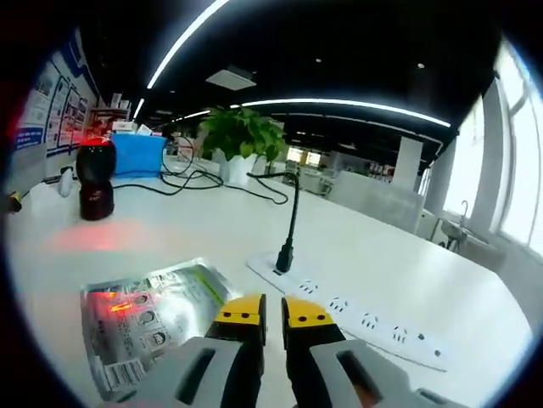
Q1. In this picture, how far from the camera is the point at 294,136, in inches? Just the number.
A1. 200.6

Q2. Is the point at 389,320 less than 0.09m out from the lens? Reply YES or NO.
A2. NO

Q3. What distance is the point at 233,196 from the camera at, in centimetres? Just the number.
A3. 50.6

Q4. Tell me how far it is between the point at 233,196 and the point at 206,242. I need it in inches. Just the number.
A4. 11.0

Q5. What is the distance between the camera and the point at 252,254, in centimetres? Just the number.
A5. 24.5

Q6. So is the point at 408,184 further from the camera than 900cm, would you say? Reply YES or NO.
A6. NO

